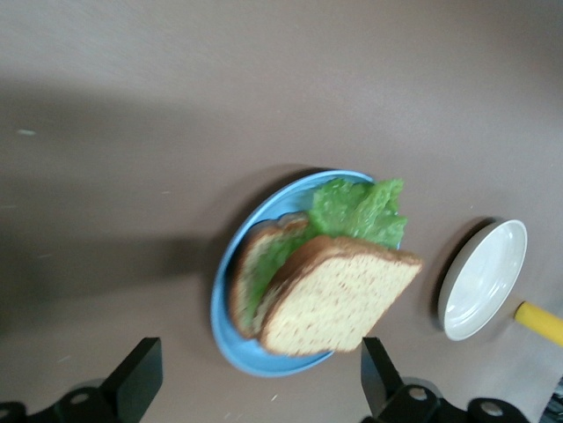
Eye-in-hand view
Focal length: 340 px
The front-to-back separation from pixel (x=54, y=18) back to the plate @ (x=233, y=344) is 120 millimeters.
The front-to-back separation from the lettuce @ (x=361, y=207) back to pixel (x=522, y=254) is 261 millimeters.
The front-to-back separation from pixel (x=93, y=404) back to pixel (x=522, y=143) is 370 millimeters.
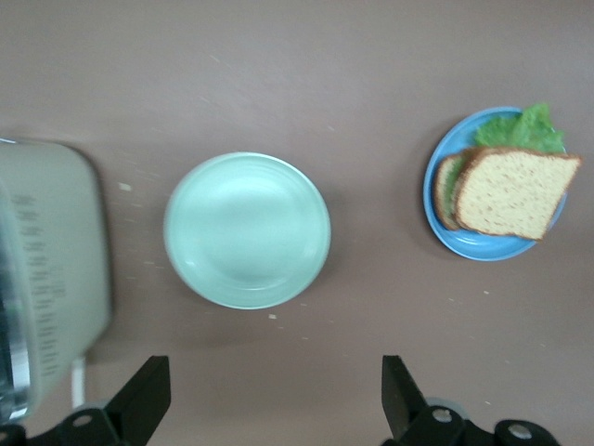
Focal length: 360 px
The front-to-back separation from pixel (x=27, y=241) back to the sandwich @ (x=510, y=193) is 146 millimeters.
